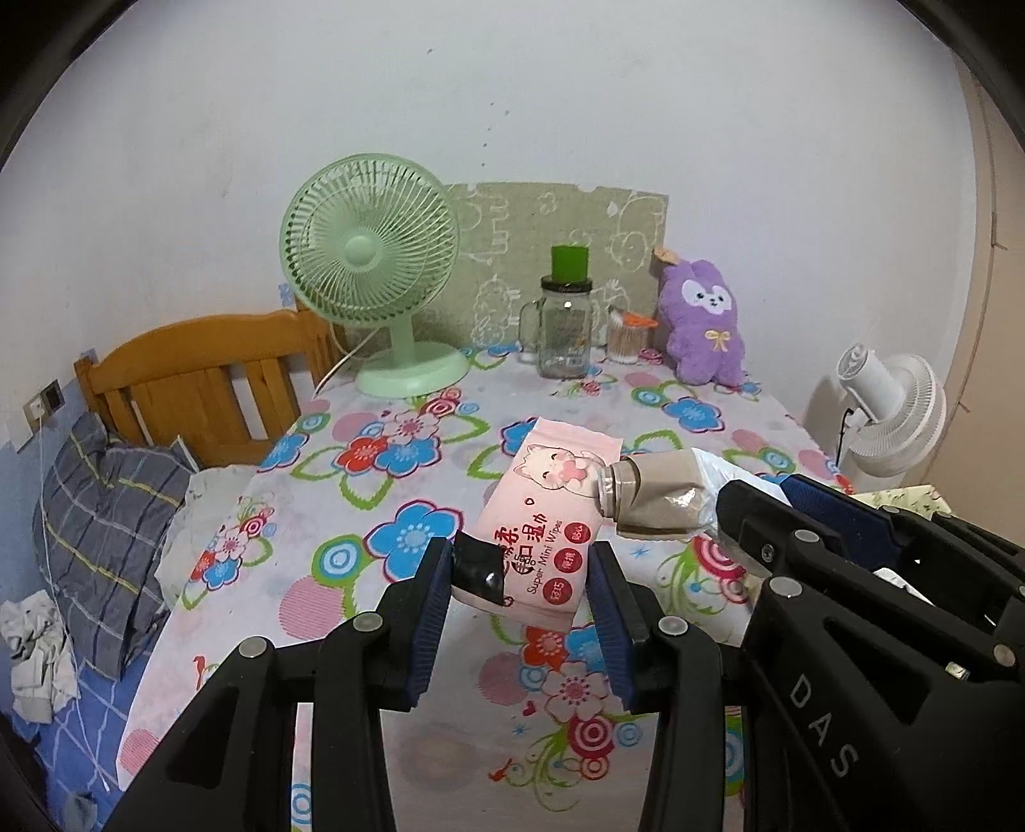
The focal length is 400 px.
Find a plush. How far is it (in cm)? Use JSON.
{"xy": [696, 301], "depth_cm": 53.2}
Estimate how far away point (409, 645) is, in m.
0.07
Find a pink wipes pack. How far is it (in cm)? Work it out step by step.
Pixel: (539, 521)
Edge pixels: (485, 507), (595, 536)
Size in the image = √((595 - 485)² + (536 - 507)²) = 114 px
Real size ≈ 3.7 cm
Distance = focal length · real size / size in the image = 400 · 3.7 / 114 = 13.0 cm
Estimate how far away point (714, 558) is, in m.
0.29
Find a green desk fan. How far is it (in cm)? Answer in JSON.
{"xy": [371, 229], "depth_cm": 35.3}
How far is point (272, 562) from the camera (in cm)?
28.4
